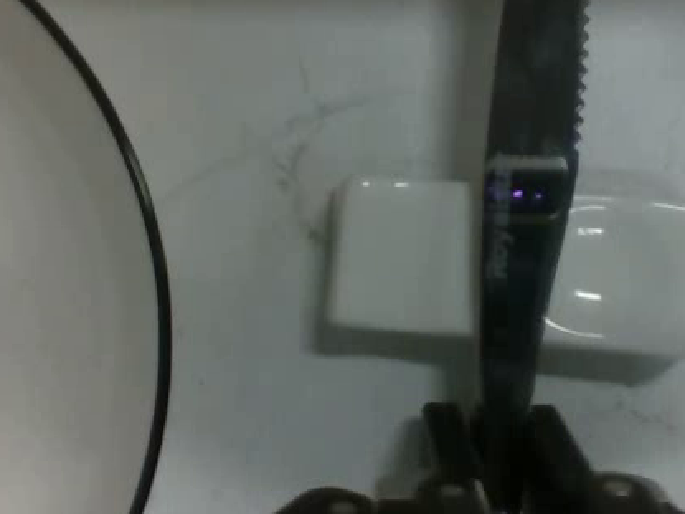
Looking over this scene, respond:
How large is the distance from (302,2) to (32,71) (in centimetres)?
5.8

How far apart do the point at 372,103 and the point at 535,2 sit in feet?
0.138

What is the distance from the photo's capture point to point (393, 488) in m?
0.208

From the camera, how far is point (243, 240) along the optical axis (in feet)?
0.694

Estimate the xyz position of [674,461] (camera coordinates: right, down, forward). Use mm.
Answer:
(68, 42, 208)

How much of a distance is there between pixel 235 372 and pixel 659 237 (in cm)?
9.0

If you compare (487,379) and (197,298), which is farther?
(197,298)

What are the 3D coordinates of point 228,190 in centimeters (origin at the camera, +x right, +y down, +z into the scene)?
(-2.4, -1.4, 21.2)

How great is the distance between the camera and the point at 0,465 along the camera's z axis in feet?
0.679

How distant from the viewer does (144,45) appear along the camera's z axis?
0.213 m

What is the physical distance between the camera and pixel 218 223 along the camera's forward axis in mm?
212

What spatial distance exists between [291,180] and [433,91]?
0.116 ft

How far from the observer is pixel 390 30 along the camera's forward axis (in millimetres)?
213

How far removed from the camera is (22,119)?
206 mm

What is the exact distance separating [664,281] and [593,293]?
1.4 centimetres

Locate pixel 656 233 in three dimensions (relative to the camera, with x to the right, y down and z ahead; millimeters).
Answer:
(60, -4, 193)

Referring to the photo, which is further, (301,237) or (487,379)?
(301,237)

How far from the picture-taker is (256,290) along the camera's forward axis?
8.31 inches

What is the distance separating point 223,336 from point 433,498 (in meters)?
0.088

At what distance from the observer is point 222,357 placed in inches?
8.29

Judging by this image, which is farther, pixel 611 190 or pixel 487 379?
pixel 611 190
